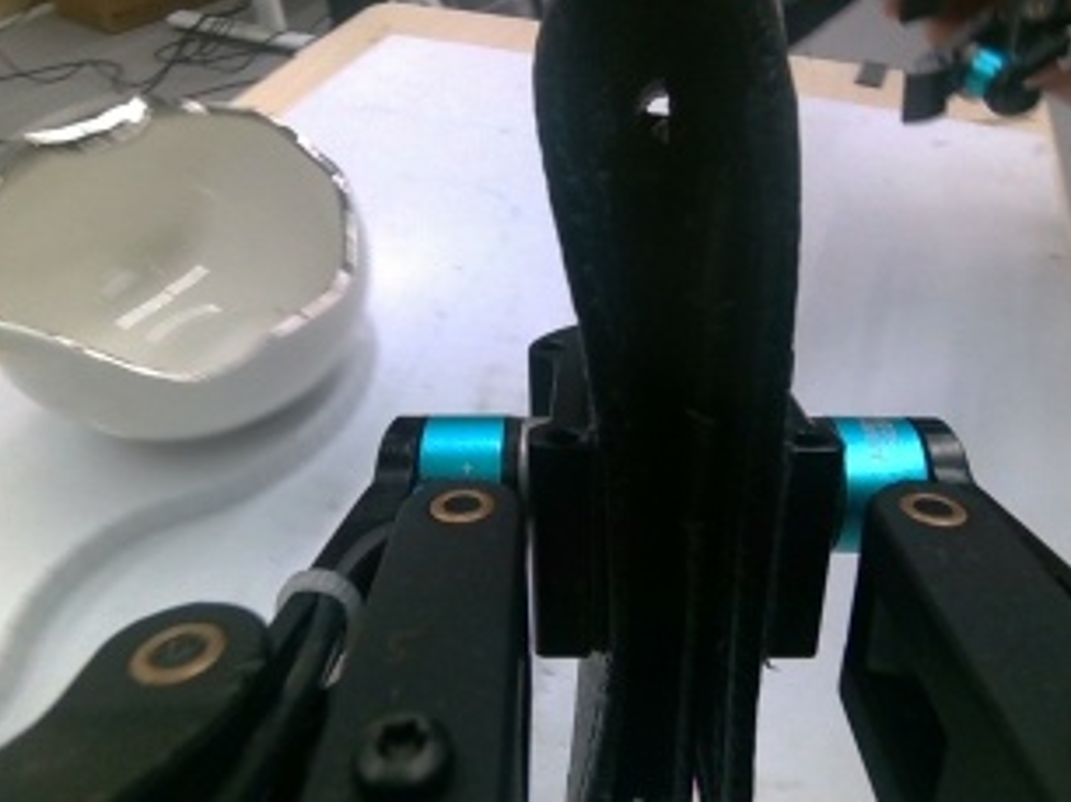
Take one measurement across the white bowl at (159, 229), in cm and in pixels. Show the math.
True size ~ 12.3 cm
Opposite edges: (109, 114), (217, 429)
Size in the image = sqrt((217 - 109)**2 + (429 - 114)**2) = 333 px
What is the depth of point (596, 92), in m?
0.070
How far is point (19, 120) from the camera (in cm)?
182.5
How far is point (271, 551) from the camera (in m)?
0.283
